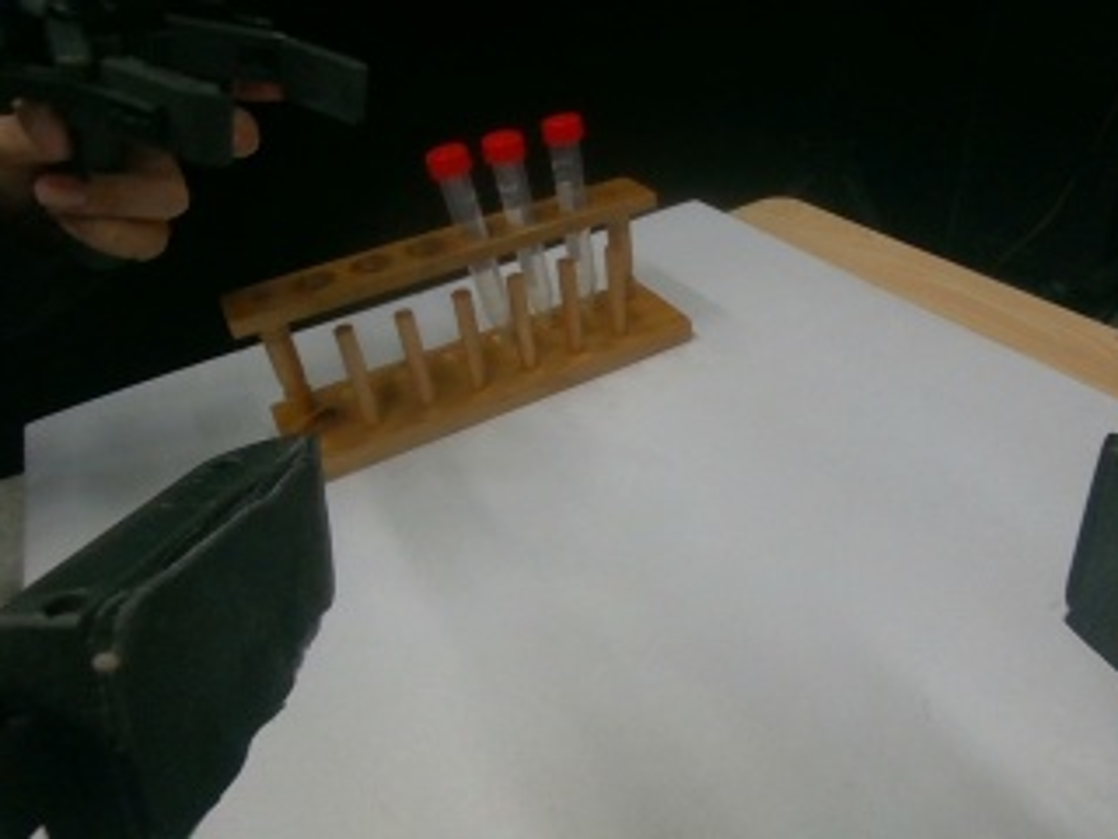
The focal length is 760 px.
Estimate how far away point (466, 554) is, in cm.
34.3
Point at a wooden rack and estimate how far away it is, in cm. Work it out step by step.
Position in the image: (407, 400)
Endpoints: (284, 384), (629, 269)
Size in the image = sqrt((629 - 284)^2 + (384 - 269)^2) = 364 px
Actual size: about 19.8 cm
Depth = focal length * actual size / size in the image = 760 * 19.8 / 364 = 41.3 cm
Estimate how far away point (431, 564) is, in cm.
34.0
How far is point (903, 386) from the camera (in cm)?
41.5
